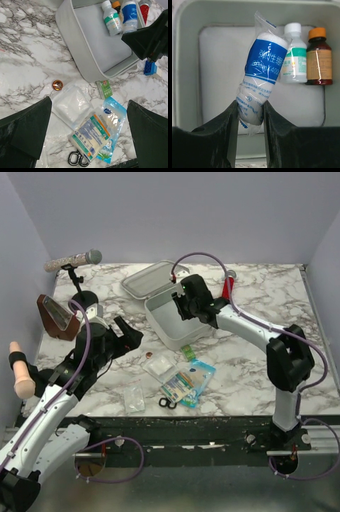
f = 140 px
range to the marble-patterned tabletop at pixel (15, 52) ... 305 mm.
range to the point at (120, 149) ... 436 mm.
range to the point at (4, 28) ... 299 mm.
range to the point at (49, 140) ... 322 mm.
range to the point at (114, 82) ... 452 mm.
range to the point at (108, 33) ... 449 mm.
